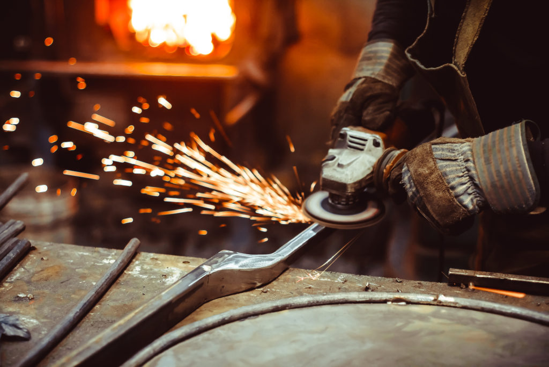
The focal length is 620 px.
Quick question, how long is the grinding disc in inches?
=> 5.1
Width of the angle grinder please. Give it in inches.
=> 4.3
Could you tell me the width of the leather work glove at column 464, row 177 in inches?
=> 4.7
The worn leather cuff at column 507, row 168: how long in inches?
=> 4.3
Depth comparison between the grinding disc and the leather work glove at column 464, row 177: which is farther?
=> grinding disc
How far back from the lens is the angle grinder in inches?
=> 38.1
